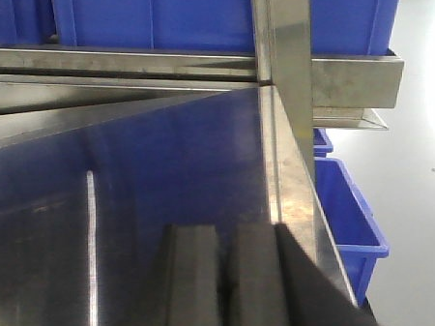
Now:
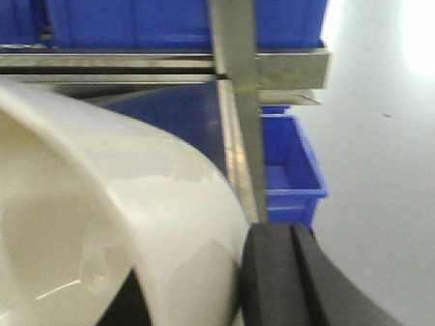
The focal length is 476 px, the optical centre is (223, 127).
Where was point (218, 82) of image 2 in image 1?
[261, 89]
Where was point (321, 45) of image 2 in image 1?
[390, 53]
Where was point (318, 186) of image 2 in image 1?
[376, 241]
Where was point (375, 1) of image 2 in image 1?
[410, 56]
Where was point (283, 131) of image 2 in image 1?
[325, 176]
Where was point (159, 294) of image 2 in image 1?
out of view
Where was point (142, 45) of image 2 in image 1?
[166, 47]
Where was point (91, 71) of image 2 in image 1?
[100, 74]
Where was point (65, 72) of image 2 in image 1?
[68, 74]
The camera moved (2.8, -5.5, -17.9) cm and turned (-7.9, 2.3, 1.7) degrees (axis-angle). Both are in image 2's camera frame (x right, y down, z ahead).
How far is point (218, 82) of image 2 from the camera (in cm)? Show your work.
In image 1: (261, 89)
Lens distortion: small
Without the rotation = (261, 89) rotated by (7.9, -2.3, -1.7) degrees = (240, 21)
Disparity in y = 21 - 82 = -61 px
Pixels from centre = 21 - 127 = -106 px
Depth = (focal length * move down - pixels from centre * move ahead) / disparity = (476 * (-5.5) - (-106) * (-17.9)) / (-61) = (-2618 - 1897.4) / (-61) = -4515.4 / (-61) = 74.0 cm
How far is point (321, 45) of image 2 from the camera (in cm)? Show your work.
In image 1: (390, 53)
Lens distortion: small
Without the rotation = (390, 53) rotated by (7.9, -2.3, -1.7) degrees = (371, -19)
Disparity in y = -19 - 45 = -64 px
Pixels from centre = -19 - 127 = -146 px
Depth = (focal length * move down - pixels from centre * move ahead) / disparity = (476 * (-5.5) - (-146) * (-17.9)) / (-64) = (-2618 - 2613.4) / (-64) = -5231.4 / (-64) = 81.7 cm
